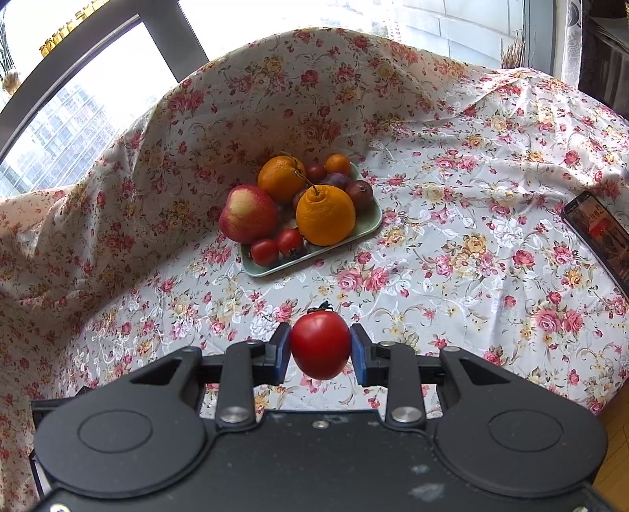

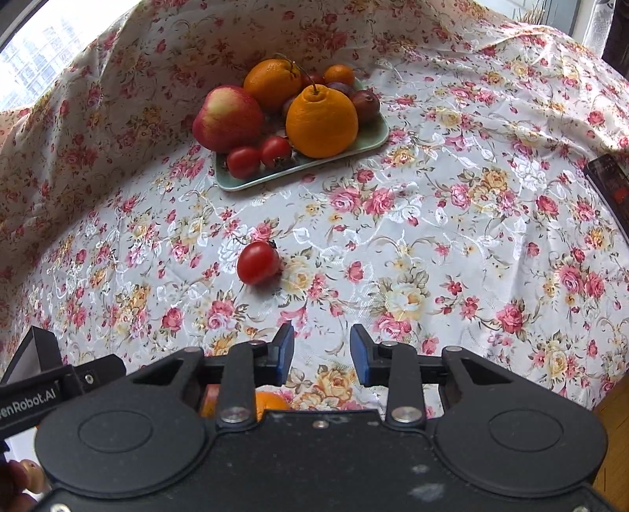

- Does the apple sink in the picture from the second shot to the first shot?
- yes
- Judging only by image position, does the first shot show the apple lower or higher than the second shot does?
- lower
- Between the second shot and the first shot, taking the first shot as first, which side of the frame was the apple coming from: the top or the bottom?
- the bottom
